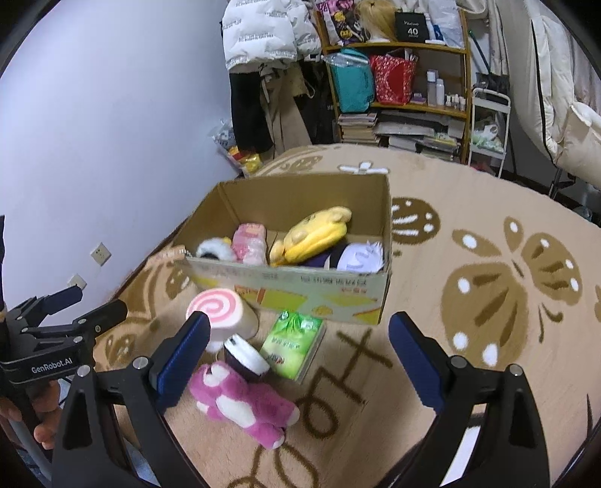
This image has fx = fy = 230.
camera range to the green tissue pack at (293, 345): 8.8 inches.
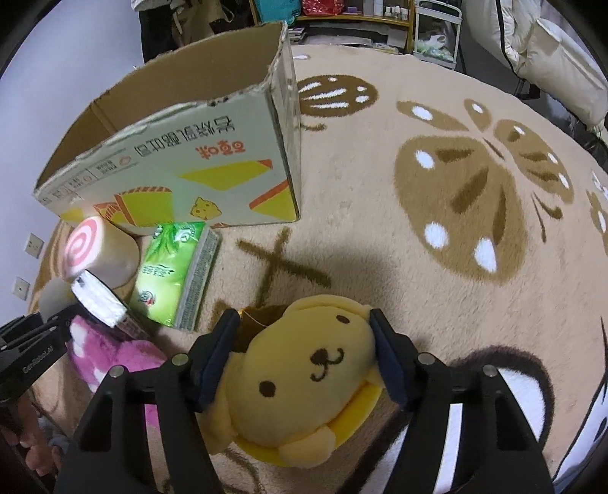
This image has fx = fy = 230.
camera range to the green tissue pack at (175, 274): 5.2 inches.
